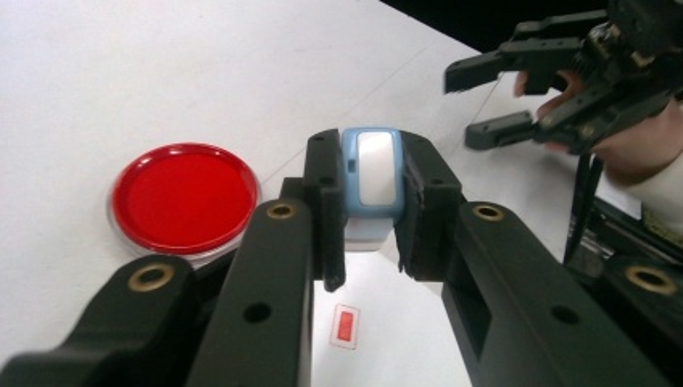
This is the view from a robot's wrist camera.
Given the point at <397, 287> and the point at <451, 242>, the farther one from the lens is the point at <397, 287>.
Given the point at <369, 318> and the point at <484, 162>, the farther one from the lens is the point at <484, 162>.
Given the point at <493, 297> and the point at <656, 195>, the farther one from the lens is the point at <656, 195>.
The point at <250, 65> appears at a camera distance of 307 millimeters.
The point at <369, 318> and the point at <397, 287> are 27 millimeters apart.
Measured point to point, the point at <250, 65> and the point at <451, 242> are 276 millimeters apart.
